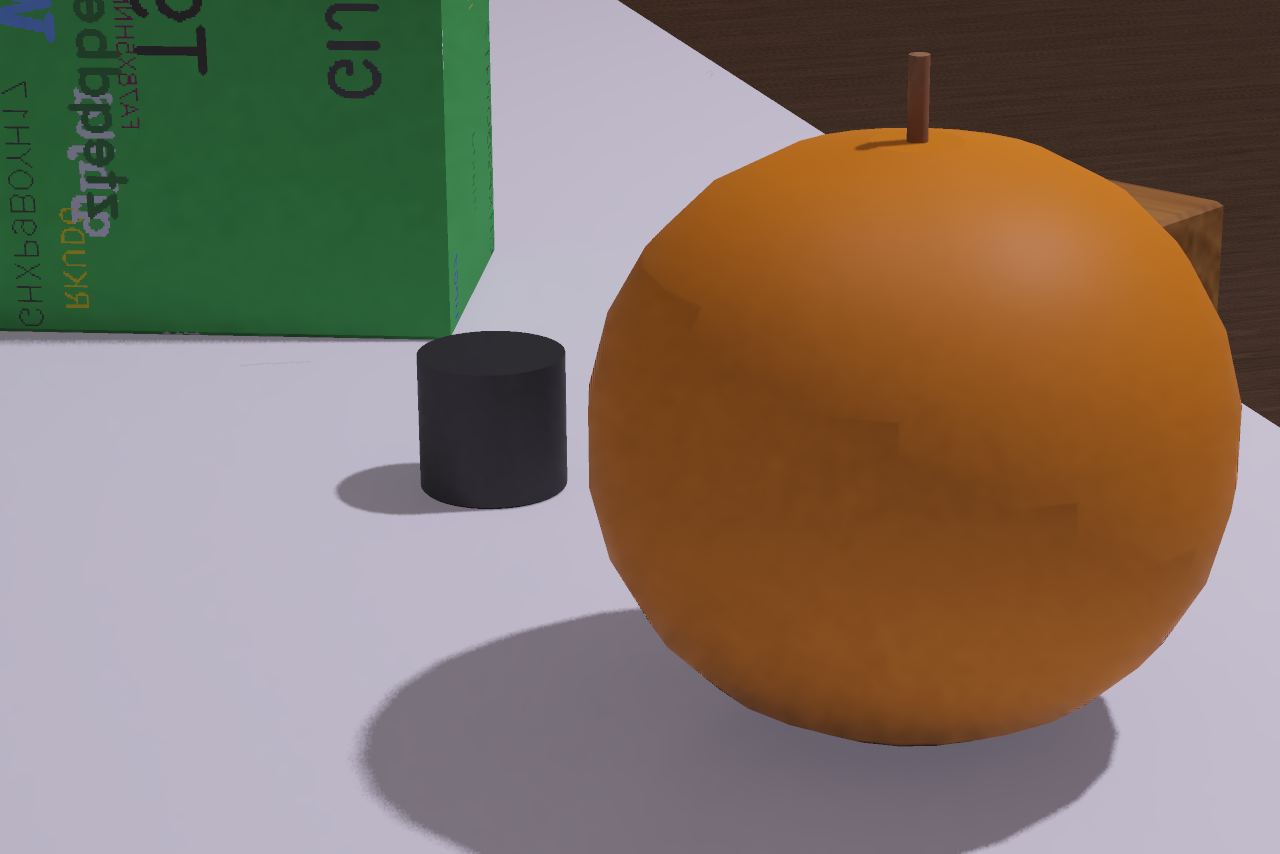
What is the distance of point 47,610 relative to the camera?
39.2 centimetres

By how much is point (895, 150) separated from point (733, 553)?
0.167 feet

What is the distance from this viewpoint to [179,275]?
19.88 inches

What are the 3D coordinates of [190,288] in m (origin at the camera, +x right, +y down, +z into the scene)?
(-0.078, -0.024, 0.506)

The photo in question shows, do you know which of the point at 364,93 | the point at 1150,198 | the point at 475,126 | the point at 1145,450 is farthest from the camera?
the point at 475,126

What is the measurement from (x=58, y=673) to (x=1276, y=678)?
0.506 feet

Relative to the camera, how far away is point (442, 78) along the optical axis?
49.0cm

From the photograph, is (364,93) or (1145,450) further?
(364,93)

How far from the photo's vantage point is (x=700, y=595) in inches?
12.87

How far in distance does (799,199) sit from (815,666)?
5.2 cm

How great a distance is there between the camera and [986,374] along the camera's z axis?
1.021 ft

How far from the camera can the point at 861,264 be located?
317mm

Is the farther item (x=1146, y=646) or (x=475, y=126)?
(x=475, y=126)

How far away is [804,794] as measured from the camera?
33.8cm

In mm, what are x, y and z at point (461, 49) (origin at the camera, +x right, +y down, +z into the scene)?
(-31, -66, 509)

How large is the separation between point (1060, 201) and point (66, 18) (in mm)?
223

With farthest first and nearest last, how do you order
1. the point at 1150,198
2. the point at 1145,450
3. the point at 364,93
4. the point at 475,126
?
the point at 475,126 > the point at 364,93 > the point at 1150,198 > the point at 1145,450

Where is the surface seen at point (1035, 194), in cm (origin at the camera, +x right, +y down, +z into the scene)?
(4.4, -2.6, 32.6)

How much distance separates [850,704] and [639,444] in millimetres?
38

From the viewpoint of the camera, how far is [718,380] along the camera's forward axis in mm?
319

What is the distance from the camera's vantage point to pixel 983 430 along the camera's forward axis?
0.310 meters

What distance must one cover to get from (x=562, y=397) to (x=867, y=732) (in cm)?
11.0
